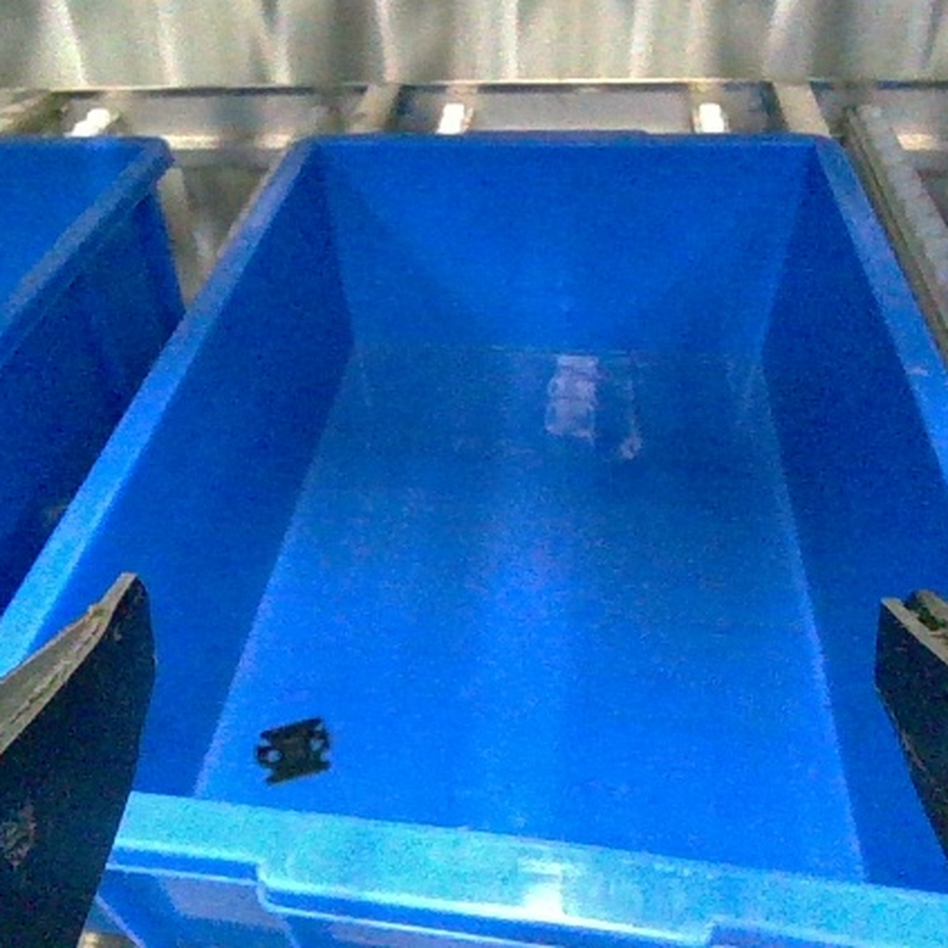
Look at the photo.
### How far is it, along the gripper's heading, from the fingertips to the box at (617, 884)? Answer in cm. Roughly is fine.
Along the tool axis, the box at (617, 884) sits beyond the tool tip by 6 centimetres.

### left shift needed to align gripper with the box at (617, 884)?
No

